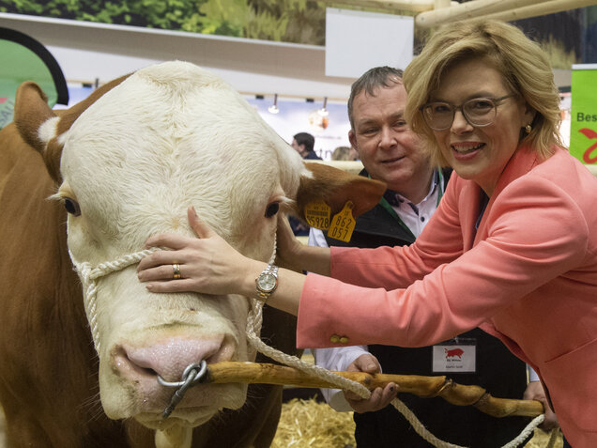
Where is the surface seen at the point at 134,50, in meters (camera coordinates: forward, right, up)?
(5.95, -1.61, 1.71)

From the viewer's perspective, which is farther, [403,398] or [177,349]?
[403,398]

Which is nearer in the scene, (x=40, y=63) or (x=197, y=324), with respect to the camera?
(x=197, y=324)

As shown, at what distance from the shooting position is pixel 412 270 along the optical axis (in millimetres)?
2215

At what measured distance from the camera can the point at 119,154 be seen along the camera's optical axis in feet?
5.35

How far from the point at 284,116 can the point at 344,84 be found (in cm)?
86

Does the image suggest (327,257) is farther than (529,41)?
Yes

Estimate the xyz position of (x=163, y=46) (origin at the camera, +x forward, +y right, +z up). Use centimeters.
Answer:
(607, -135, 178)

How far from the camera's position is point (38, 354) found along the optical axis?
2.09 m

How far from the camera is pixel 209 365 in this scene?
1.32 metres

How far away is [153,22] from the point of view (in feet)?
20.1

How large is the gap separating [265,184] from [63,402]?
1.09 meters

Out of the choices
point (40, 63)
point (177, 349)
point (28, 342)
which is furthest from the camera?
point (40, 63)

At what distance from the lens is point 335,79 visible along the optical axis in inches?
263

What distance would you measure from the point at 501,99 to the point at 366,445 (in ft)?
5.69

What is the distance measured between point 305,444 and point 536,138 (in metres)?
2.91

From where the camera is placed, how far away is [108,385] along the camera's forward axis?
142 cm

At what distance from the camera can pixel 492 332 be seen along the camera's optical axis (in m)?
1.96

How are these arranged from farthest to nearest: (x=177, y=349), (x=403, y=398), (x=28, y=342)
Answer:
(x=403, y=398)
(x=28, y=342)
(x=177, y=349)

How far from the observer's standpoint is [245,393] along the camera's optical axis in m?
1.53

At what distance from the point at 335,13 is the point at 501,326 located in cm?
285

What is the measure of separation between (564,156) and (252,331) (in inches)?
37.6

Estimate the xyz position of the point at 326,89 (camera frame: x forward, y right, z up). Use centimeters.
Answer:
(661, 30, 147)
